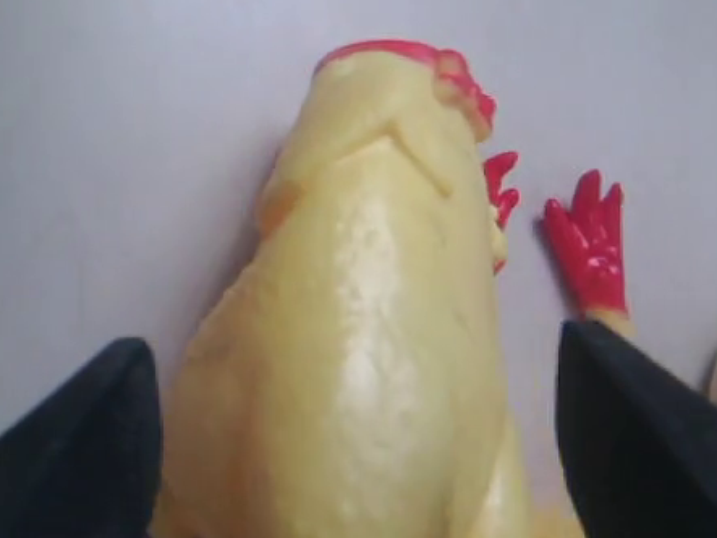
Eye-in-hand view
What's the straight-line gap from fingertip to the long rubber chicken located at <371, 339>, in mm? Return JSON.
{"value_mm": 11}
